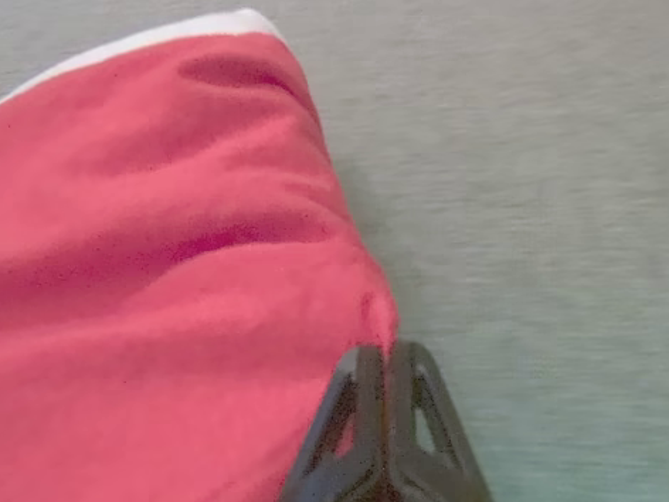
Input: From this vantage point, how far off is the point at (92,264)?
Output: 6.1 in
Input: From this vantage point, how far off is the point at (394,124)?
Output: 8.2 in
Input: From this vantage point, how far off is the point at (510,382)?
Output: 5.9 in
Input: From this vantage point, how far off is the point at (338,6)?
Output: 10.1 in
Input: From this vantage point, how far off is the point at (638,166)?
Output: 7.1 in
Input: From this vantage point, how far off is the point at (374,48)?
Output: 9.2 in
